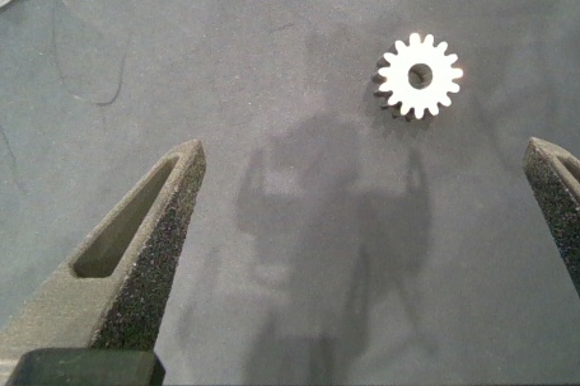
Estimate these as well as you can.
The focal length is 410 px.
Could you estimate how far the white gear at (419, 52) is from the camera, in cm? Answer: 24.6
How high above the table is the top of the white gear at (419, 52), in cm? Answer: 3.0
